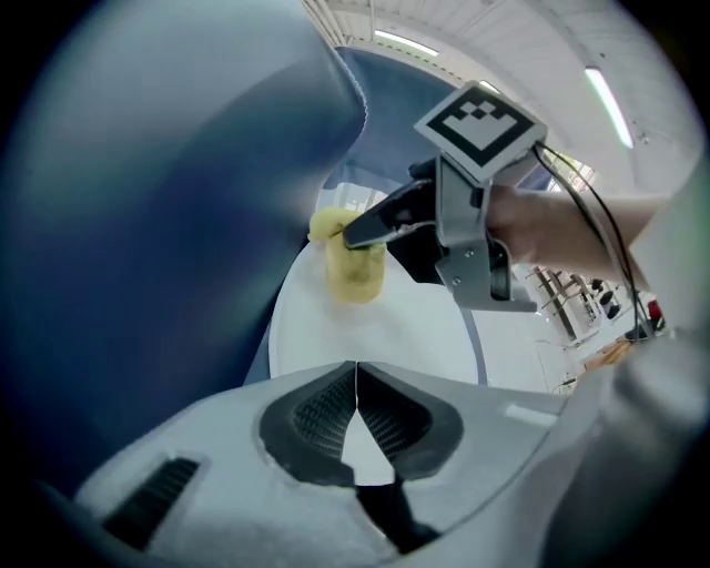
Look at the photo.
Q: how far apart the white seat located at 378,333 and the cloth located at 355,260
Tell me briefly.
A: Estimated: 10.2cm.
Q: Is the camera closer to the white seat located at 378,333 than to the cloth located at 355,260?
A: no
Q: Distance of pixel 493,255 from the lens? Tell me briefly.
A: 9.7cm.
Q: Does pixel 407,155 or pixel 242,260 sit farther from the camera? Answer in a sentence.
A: Pixel 407,155 is the farther one.
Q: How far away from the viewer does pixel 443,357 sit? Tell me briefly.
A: Close to 21.5cm.
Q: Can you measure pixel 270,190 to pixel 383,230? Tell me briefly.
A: Best guess: 11.3cm.
